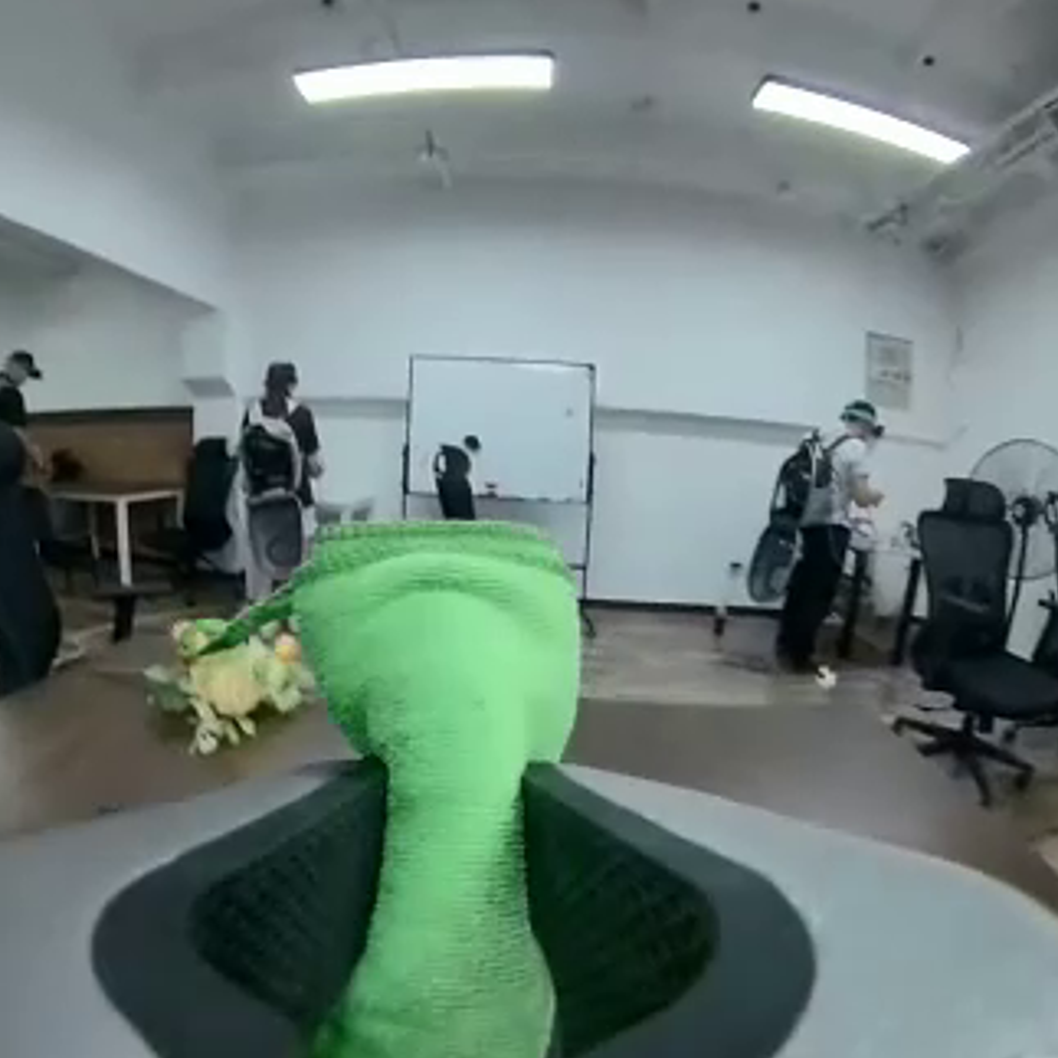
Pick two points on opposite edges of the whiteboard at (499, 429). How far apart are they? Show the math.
True span ≈ 117.4 cm
Opposite edges: (407, 424), (590, 434)
Apparent span = √((590 - 407)² + (434 - 424)²) = 183 px
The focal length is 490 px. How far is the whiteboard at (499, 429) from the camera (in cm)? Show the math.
Distance from the camera = focal length × true span / apparent span = 490 × 117.4 / 183 = 314.3 cm
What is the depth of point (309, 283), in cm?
340.3
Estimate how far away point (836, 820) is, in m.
0.381
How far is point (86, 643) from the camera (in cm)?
230.6
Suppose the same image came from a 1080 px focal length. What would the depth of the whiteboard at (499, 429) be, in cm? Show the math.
Distance from the camera = focal length × true span / apparent span = 1080 × 117.4 / 183 = 692.9 cm
